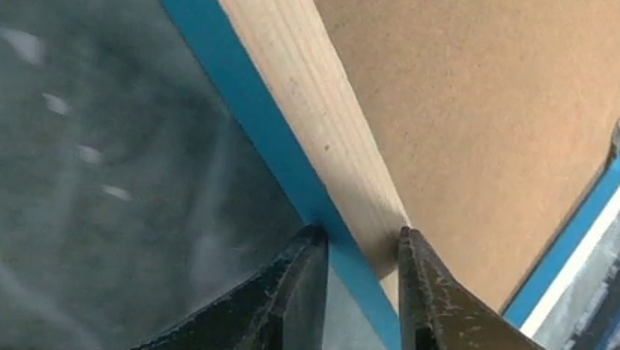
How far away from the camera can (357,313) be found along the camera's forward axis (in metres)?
0.19

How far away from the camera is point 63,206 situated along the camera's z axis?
112 mm

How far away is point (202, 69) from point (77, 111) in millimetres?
23

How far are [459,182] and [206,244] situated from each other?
0.254 ft

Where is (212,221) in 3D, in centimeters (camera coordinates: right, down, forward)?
(-1.9, 0.9, 13.6)

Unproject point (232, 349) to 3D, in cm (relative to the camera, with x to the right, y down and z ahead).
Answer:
(-0.9, 2.1, 8.0)

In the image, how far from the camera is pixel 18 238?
0.11 m

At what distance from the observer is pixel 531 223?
0.742 ft

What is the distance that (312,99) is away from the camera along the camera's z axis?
4.82 inches

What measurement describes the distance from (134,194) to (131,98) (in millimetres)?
18

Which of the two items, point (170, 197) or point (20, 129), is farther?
point (170, 197)

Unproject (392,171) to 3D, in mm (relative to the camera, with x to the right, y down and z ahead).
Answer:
(20, -1, 157)

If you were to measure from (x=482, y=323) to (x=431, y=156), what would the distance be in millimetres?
83

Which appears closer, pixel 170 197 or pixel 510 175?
pixel 170 197

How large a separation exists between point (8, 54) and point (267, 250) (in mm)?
71

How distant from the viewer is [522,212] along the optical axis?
0.22m

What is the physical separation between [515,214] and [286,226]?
0.10 metres

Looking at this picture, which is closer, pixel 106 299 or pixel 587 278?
pixel 106 299

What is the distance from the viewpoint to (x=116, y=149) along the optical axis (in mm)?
114

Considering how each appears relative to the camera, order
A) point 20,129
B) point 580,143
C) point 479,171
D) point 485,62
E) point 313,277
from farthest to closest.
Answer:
point 580,143 > point 479,171 > point 485,62 > point 313,277 > point 20,129

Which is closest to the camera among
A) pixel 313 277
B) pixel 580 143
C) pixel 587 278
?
pixel 313 277

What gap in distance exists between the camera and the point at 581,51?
0.20 metres

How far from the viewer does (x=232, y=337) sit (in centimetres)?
8.5
